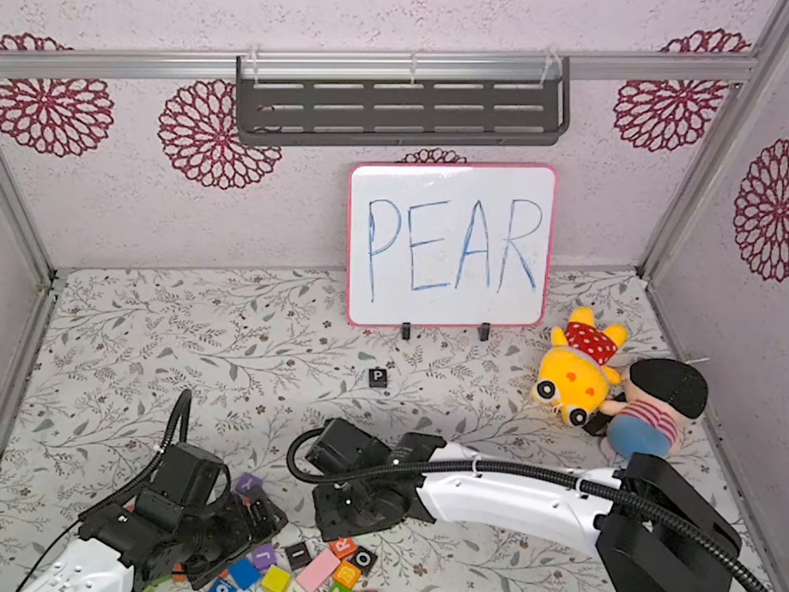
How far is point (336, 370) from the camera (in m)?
1.089
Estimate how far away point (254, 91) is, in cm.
95.1
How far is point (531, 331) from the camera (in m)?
1.152
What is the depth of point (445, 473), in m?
0.595
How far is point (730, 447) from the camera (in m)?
1.040
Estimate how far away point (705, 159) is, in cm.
106.6
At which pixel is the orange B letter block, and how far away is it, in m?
(346, 573), 0.854 m
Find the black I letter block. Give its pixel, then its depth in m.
(298, 555), 0.874 m
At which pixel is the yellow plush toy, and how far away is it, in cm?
(578, 375), 99.7 cm
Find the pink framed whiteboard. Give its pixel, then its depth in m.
(436, 238), 1.083 m
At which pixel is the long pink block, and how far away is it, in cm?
(325, 564), 87.5 cm
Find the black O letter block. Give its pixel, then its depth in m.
(365, 559), 0.872 m
